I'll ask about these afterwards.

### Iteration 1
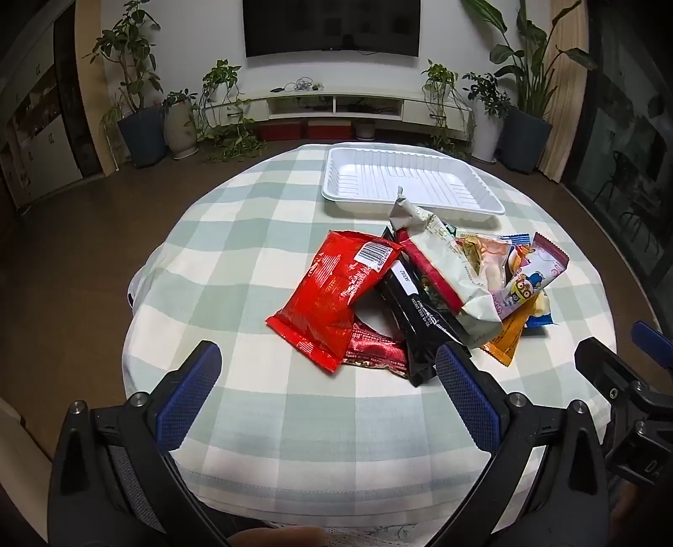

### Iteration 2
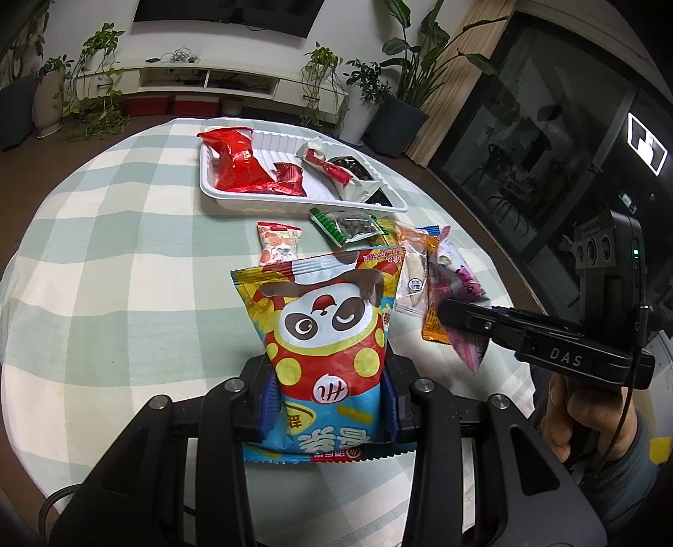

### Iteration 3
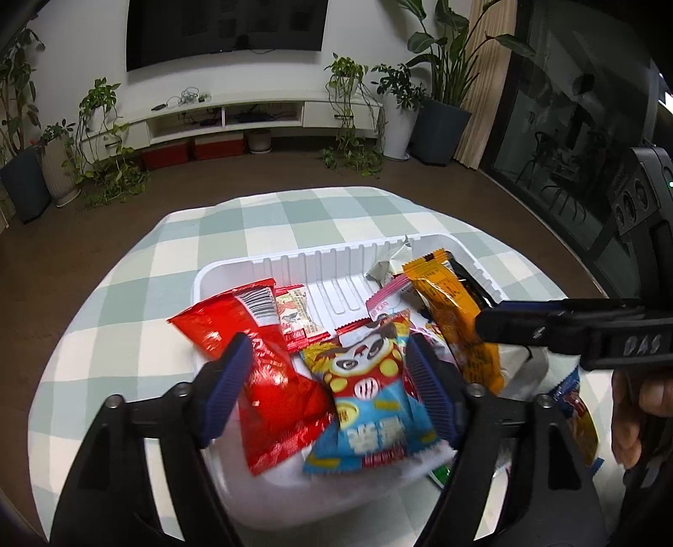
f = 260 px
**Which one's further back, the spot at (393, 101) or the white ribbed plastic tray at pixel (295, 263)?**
spot at (393, 101)

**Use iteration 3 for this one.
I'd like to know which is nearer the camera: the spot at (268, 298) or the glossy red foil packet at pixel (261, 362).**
glossy red foil packet at pixel (261, 362)

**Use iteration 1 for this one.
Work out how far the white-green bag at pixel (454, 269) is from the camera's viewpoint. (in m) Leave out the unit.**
0.225

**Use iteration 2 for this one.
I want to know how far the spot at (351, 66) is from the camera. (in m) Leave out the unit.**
1.765

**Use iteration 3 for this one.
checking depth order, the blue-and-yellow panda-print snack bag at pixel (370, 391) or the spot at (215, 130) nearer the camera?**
blue-and-yellow panda-print snack bag at pixel (370, 391)

